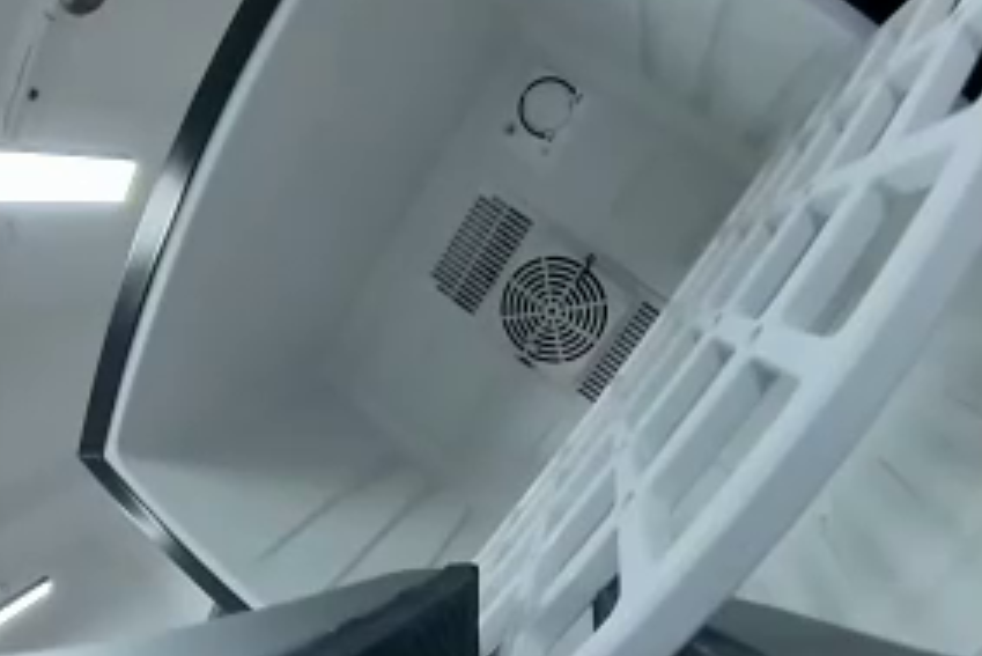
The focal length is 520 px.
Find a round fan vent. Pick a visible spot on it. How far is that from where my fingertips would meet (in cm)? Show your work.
Where the fingertips would meet: at (517, 559), depth ≈ 10.7 cm
Round fan vent: at (560, 303), depth ≈ 38.5 cm
Forward = object depth − fingertip depth = 38.5 − 10.7 = 27.8 cm
Right of the fingertips ≈ 1.5 cm
Down from the fingertips ≈ -6.0 cm
Straight-line distance = √(forward² + right² + down²) = √(27.8² + 1.5² + (-6.0)²) = 28.5 cm
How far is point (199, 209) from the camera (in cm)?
21.1
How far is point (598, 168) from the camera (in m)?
0.370
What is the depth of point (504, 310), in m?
0.397
